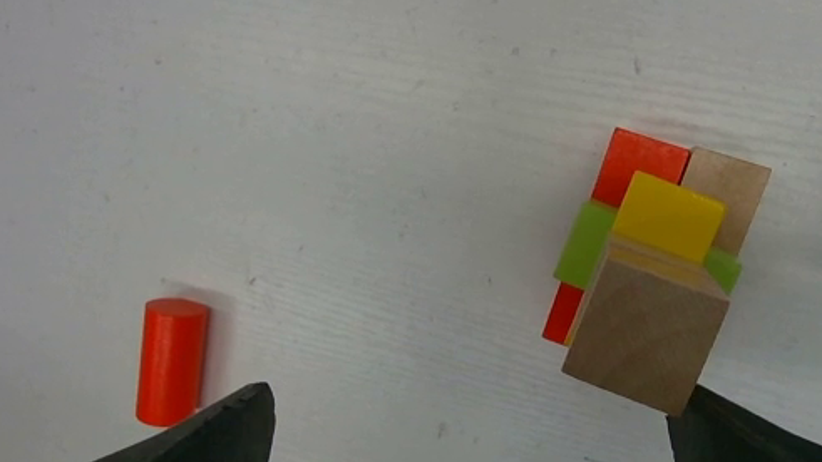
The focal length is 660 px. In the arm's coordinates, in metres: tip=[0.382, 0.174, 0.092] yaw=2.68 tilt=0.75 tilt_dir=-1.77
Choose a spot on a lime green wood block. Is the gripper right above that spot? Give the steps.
Lime green wood block: pixel (585, 248)
Going straight down, the gripper lands at: (542, 309)
Offset right in the picture ≈ 0.020 m
Offset up in the picture ≈ 0.028 m
Picture right, in the arm's axes = (cos(yaw), sin(yaw)) = (cos(2.68), sin(2.68)) = (-0.895, 0.445)
Picture up, in the arm's axes = (-sin(yaw), cos(yaw)) = (-0.445, -0.895)
Move = offset right × picture right + offset up × picture up = 0.020 × (-0.895, 0.445) + 0.028 × (-0.445, -0.895) = (-0.030, -0.016) m
New position = tip + move = (0.382, 0.174) + (-0.030, -0.016) = (0.352, 0.158) m
Length of the move = √((-0.030)² + (-0.016)²) = 0.034 m
Lined up (within 0.02 m)? 0.034 ≥ 0.02, so no
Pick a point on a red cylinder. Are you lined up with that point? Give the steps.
Red cylinder: pixel (174, 320)
Going straight down, the gripper lands at: (542, 309)
Offset right in the picture ≈ -0.147 m
Offset up in the picture ≈ -0.007 m
Picture right, in the arm's axes = (cos(yaw), sin(yaw)) = (cos(2.68), sin(2.68)) = (-0.895, 0.445)
Picture up, in the arm's axes = (-sin(yaw), cos(yaw)) = (-0.445, -0.895)
Move = offset right × picture right + offset up × picture up = -0.147 × (-0.895, 0.445) + (-0.007) × (-0.445, -0.895) = (0.135, -0.059) m
New position = tip + move = (0.382, 0.174) + (0.135, -0.059) = (0.517, 0.115) m
Length of the move = √(0.135² + (-0.059)²) = 0.147 m
Lined up (within 0.02 m)? 0.147 ≥ 0.02, so no
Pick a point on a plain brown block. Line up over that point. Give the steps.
Plain brown block: pixel (652, 315)
Going straight down, the gripper lands at: (542, 309)
Offset right in the picture ≈ 0.038 m
Offset up in the picture ≈ 0.019 m
Picture right, in the arm's axes = (cos(yaw), sin(yaw)) = (cos(2.68), sin(2.68)) = (-0.895, 0.445)
Picture up, in the arm's axes = (-sin(yaw), cos(yaw)) = (-0.445, -0.895)
Move = offset right × picture right + offset up × picture up = 0.038 × (-0.895, 0.445) + 0.019 × (-0.445, -0.895) = (-0.042, 0.000) m
New position = tip + move = (0.382, 0.174) + (-0.042, 0.000) = (0.340, 0.174) m
Length of the move = √((-0.042)² + 0.000²) = 0.042 m
Lined up before moving (within 0.02 m)? 0.042 ≥ 0.02, so no
